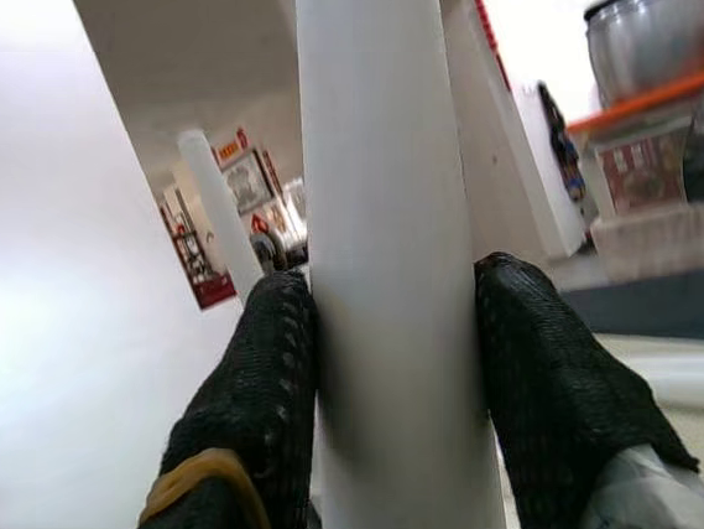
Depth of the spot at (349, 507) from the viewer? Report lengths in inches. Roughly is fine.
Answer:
~3 inches
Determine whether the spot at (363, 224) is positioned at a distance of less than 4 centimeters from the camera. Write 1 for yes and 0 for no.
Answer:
0
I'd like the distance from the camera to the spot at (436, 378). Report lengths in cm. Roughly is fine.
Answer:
~8 centimeters
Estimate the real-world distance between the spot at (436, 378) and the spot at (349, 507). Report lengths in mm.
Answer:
~27 millimeters
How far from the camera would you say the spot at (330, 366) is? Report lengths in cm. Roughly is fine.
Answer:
~8 centimeters
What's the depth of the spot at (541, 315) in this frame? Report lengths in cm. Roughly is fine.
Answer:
~7 centimeters
